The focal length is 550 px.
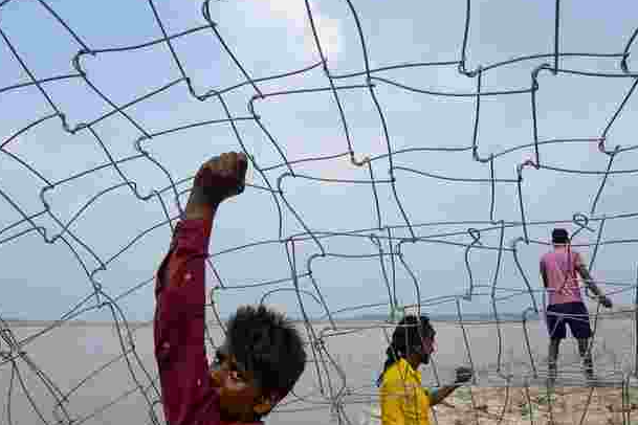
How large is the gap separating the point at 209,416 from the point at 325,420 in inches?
296

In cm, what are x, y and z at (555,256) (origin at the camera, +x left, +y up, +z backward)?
(-211, -41, -485)

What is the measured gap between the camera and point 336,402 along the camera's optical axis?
252 cm

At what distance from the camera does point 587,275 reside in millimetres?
2572

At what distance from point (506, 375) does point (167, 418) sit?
1.86 meters

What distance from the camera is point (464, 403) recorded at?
4.98m

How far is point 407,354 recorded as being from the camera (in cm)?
297

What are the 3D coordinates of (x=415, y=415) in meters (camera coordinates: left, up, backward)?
(-0.53, -1.12, -2.96)

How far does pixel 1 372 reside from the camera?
1157cm

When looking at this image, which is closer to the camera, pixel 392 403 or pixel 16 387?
pixel 392 403

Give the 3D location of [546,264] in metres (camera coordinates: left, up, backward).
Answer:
(-2.05, -0.48, -4.90)

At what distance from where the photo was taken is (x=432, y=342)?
132 inches

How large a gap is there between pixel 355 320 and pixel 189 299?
6.96 feet

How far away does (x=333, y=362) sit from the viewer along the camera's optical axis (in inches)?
97.5

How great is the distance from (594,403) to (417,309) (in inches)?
115

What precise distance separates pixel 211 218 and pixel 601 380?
2.40 m

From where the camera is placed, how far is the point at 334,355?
2.93 m

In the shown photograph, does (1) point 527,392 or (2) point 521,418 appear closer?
(1) point 527,392

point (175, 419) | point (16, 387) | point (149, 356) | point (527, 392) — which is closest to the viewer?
point (175, 419)

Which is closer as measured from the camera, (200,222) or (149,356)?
(200,222)

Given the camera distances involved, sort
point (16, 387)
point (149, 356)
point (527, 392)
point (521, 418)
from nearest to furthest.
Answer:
point (527, 392), point (521, 418), point (16, 387), point (149, 356)

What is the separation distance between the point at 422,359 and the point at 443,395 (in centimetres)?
55

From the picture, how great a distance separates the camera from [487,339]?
23.1 feet
